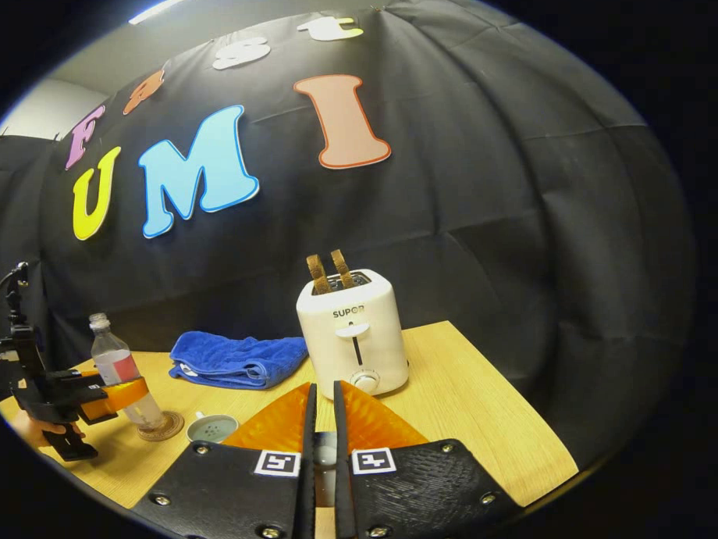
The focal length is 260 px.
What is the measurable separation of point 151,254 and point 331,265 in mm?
464

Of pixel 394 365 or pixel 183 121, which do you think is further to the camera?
pixel 183 121

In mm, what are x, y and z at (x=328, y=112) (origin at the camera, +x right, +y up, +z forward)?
(-53, 411, 462)

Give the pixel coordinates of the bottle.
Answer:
[118, 376]

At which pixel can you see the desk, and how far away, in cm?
(460, 395), 25.6 cm

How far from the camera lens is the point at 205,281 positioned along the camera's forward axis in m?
0.489

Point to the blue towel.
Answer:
(239, 360)

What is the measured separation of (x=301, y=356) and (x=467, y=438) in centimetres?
33.3

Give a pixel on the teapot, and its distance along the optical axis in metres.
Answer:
[211, 428], 0.160 metres

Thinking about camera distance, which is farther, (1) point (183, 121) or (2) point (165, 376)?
(1) point (183, 121)

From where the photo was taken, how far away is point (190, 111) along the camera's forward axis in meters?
0.426

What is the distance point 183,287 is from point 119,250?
0.876ft

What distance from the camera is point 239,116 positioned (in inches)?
17.14

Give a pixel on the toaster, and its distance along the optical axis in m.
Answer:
(355,337), 0.269 m

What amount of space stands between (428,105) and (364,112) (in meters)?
0.162

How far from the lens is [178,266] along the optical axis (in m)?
0.476

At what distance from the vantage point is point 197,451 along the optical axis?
4.6cm

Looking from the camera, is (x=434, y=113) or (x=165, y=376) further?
(x=434, y=113)

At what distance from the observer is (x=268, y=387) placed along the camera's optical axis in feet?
1.095

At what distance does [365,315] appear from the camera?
26.8 cm

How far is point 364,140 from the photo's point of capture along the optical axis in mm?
481

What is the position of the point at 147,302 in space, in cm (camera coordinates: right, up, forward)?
(-55.9, -9.8, 47.9)
